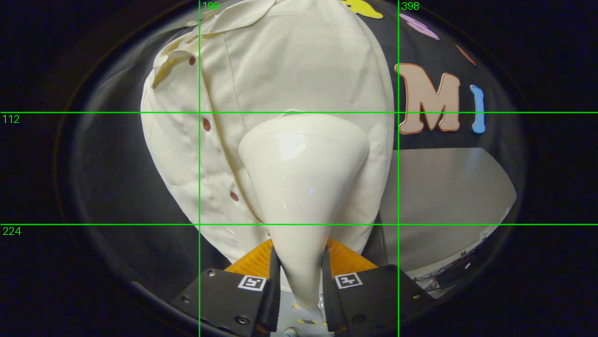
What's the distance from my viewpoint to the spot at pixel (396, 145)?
roughly 418 mm
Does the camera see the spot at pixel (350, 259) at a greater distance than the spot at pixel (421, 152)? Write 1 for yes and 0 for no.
0
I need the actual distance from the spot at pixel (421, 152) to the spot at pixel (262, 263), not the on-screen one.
roughly 373 mm
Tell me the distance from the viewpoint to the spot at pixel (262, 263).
roughly 88 mm
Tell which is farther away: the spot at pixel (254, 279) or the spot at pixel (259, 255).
the spot at pixel (259, 255)
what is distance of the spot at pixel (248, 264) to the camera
roughly 83 mm
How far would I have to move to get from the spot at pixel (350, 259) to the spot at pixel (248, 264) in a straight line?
roughly 75 mm
